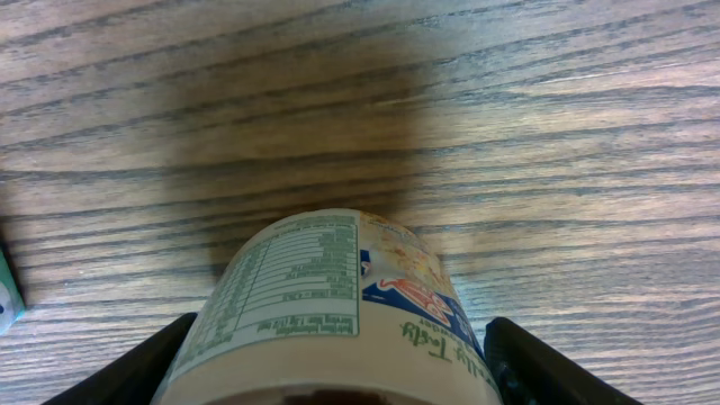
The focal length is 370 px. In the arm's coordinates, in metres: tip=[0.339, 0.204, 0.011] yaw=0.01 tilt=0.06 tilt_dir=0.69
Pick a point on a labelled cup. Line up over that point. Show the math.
Labelled cup: pixel (327, 282)
Spot straight below the gripper: (353, 295)
Error right in the picture ~ -0.007 m
Error up in the picture ~ 0.028 m
Picture right, in the arm's axes = (cos(yaw), sin(yaw)) = (cos(0.01), sin(0.01)) = (1.000, 0.010)
Picture up, in the arm's axes = (-sin(yaw), cos(yaw)) = (-0.010, 1.000)
Move = error right * picture right + error up * picture up = -0.007 * (1.000, 0.010) + 0.028 * (-0.010, 1.000) = (-0.007, 0.028) m
Target = tip + move = (0.339, 0.204) + (-0.007, 0.028) = (0.332, 0.232) m
Length of the move = sqrt((-0.007)**2 + 0.028**2) = 0.029 m
Lined up to begin with (within 0.02 m)? 0.029 >= 0.02, so no
